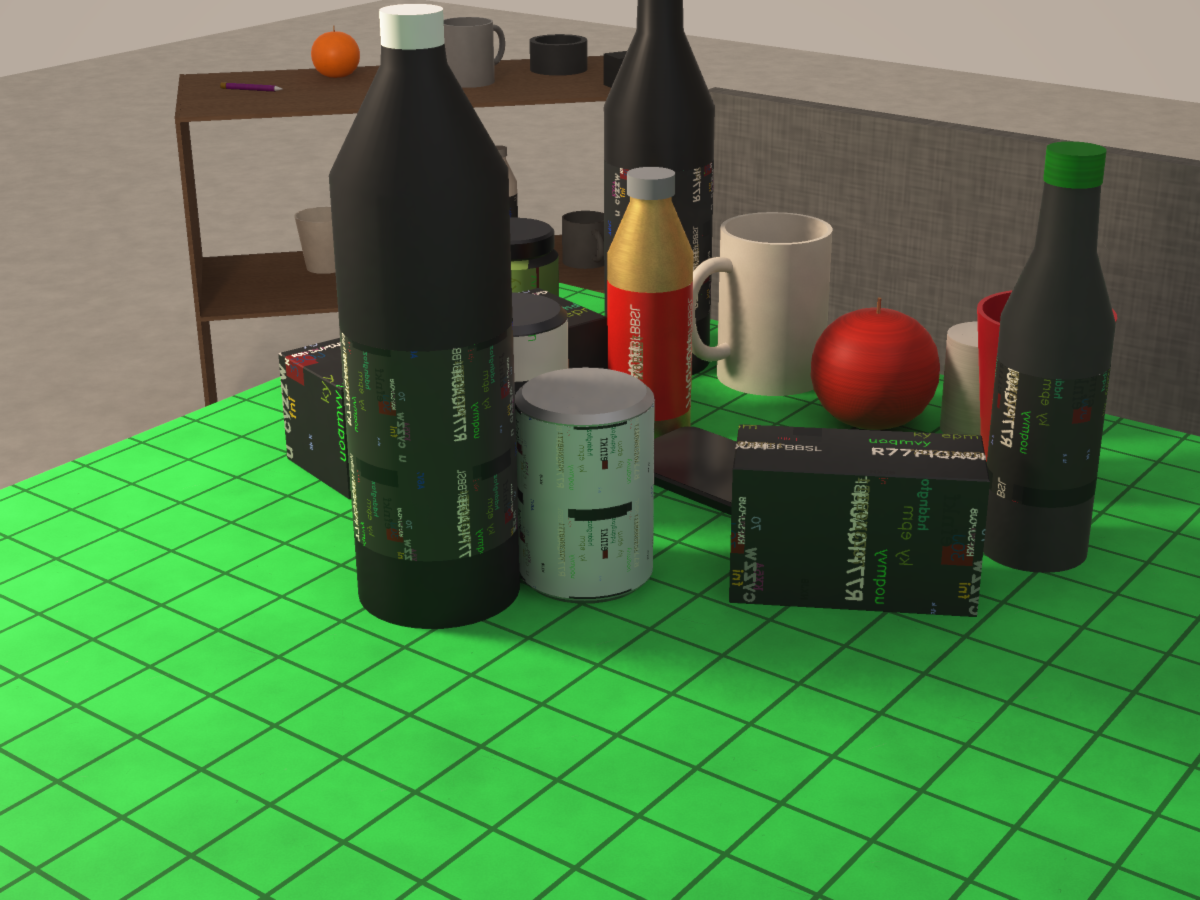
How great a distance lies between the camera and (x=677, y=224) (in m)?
1.085

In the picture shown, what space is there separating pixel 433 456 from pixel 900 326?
37.6 cm

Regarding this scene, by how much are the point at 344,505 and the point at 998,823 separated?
456mm

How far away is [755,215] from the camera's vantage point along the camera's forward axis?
121.7 centimetres

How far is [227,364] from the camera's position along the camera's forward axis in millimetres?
3332

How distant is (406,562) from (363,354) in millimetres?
113

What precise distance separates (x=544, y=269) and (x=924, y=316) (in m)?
0.453

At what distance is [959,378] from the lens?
111.0 centimetres

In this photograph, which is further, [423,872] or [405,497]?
[405,497]

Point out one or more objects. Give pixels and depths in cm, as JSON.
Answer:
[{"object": "bottle", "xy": [1052, 378], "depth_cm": 91.3}]

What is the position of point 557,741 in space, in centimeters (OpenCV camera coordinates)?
(-2.0, 13.6, 81.0)

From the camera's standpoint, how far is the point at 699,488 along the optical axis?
41.01 inches

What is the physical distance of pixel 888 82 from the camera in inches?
220.55

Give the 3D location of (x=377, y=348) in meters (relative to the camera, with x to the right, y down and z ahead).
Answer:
(-0.109, -0.050, 0.847)

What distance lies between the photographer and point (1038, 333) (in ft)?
2.977

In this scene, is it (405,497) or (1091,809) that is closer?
(1091,809)

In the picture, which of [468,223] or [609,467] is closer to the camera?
[468,223]

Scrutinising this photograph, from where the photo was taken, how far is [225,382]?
3.247m
